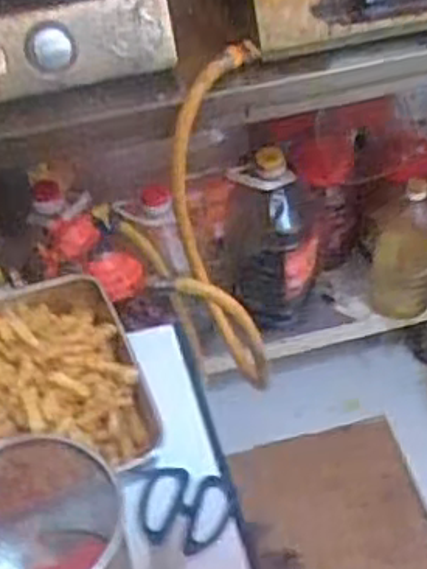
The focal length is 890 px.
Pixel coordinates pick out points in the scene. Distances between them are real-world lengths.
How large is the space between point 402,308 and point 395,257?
125 millimetres

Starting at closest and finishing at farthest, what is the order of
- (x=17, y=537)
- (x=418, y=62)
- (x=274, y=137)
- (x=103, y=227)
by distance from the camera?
(x=17, y=537), (x=418, y=62), (x=103, y=227), (x=274, y=137)

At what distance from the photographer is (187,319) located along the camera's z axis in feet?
4.647

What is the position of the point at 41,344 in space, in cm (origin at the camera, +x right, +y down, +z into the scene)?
(-16.7, 5.9, 87.3)

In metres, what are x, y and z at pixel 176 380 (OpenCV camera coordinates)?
(-0.054, 0.140, 1.297)

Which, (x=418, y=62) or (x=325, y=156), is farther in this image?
(x=325, y=156)

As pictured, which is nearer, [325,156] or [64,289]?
[64,289]

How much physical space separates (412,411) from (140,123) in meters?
0.865

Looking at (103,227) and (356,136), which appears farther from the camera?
(356,136)

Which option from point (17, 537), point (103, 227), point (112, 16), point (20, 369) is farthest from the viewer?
point (103, 227)

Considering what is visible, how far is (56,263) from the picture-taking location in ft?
3.809

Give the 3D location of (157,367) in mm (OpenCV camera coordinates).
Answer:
(-81, 121, 1294)

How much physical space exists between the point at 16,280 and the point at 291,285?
53.9 cm

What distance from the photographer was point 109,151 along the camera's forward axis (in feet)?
3.661

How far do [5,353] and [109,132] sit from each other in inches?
13.34

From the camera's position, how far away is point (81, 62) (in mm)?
1036

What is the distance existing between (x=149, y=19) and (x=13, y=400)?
483 mm

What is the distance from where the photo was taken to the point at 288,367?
5.623ft

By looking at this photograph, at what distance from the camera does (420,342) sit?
1.737 meters

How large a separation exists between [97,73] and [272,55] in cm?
21.1

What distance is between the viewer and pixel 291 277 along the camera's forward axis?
151.0cm

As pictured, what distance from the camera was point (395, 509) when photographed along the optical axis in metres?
1.551

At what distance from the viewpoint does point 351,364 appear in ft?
5.701
